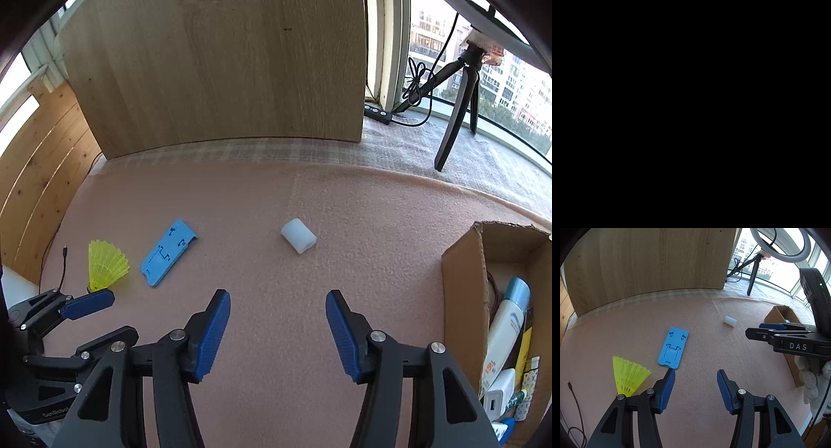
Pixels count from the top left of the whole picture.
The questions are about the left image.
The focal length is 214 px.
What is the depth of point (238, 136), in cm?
28.5
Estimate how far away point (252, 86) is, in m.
0.21
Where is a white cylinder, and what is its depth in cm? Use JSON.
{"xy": [297, 236], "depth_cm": 18.9}
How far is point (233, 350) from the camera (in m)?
0.16
